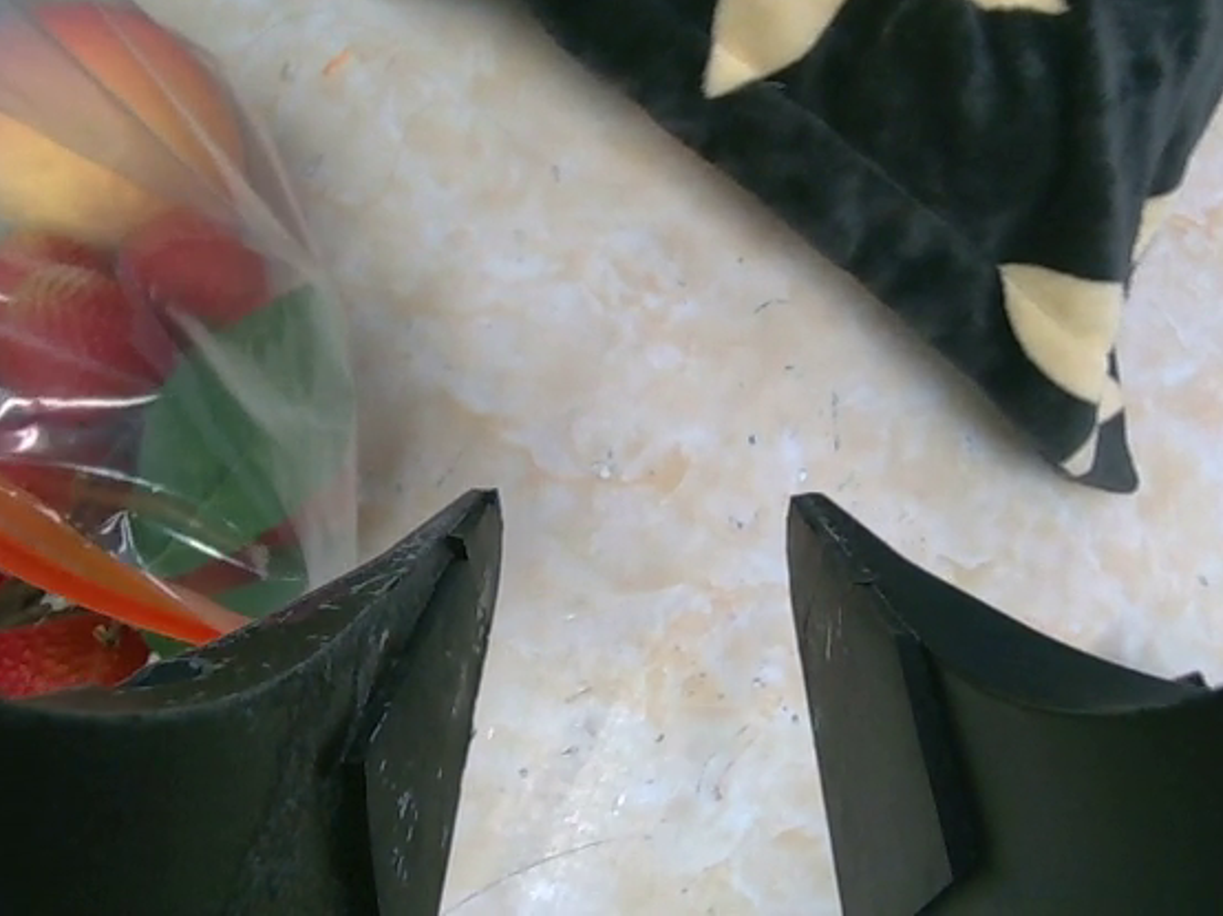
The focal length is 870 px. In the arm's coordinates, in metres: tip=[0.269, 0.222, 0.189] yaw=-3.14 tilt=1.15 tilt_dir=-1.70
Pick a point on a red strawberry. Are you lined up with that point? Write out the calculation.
Red strawberry: at (76, 650)
Going straight down, the gripper lands at: (511, 566)
Gap right in the image: about -0.105 m
Gap up in the image: about -0.025 m
Image right, in the arm's axes = (cos(yaw), sin(yaw)) = (cos(-3.14), sin(-3.14)) = (-1.000, -0.002)
Image up, in the arm's axes = (-sin(yaw), cos(yaw)) = (0.002, -1.000)
Move = gap right * image right + gap up * image up = -0.105 * (-1.000, -0.002) + (-0.025) * (0.002, -1.000) = (0.105, 0.025) m
Target = tip + move = (0.269, 0.222) + (0.105, 0.025) = (0.374, 0.247) m
Distance to move = sqrt(0.105^2 + 0.025^2) = 0.108 m
Lined up (within 0.02 m)? 0.108 >= 0.02, so no
